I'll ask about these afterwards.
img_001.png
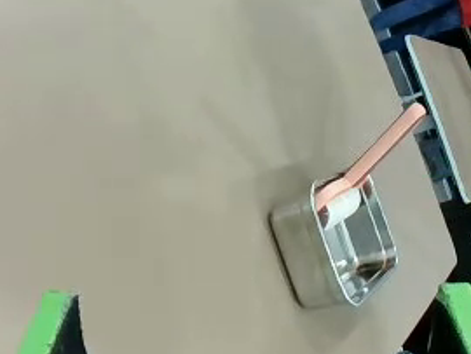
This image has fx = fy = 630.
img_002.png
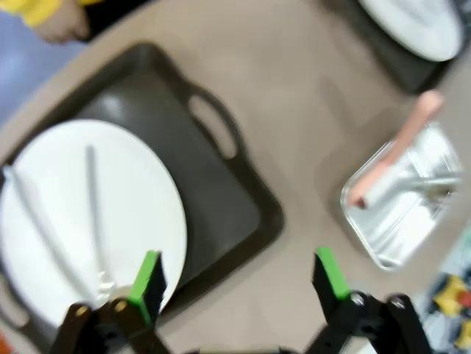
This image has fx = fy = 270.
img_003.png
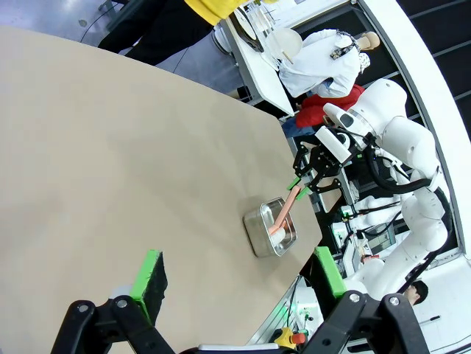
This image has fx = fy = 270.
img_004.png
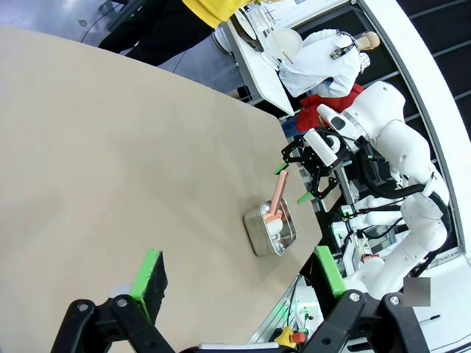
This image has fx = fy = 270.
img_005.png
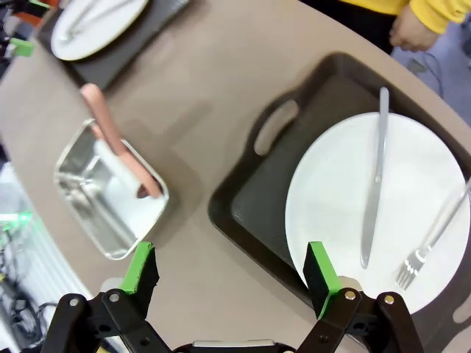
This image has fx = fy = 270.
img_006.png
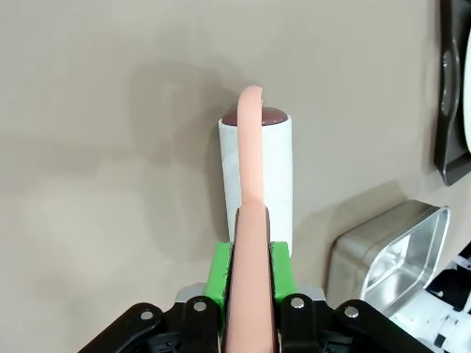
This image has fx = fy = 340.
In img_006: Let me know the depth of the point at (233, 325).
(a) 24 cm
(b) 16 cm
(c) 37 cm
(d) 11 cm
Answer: d
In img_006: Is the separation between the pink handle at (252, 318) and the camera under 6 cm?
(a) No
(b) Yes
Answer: a
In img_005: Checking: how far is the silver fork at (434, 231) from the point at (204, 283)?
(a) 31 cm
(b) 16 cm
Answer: a
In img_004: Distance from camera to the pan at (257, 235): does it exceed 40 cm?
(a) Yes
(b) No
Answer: a
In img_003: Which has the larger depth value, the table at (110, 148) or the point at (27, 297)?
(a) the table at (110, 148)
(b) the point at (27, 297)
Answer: a
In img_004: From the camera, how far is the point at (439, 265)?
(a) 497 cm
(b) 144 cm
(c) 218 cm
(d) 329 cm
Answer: d
